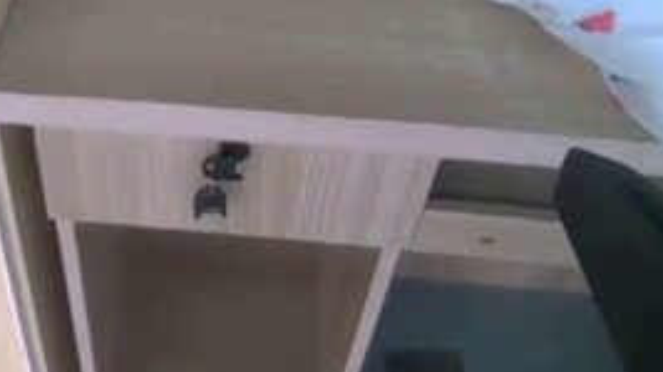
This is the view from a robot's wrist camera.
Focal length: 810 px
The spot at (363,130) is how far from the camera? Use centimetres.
51.0 centimetres
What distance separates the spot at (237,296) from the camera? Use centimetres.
98.5 centimetres
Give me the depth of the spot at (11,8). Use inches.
20.7 inches
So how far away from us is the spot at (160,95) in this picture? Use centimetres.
49.3 centimetres
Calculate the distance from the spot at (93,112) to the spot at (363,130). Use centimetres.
16.4 centimetres
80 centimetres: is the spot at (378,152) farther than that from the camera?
nope
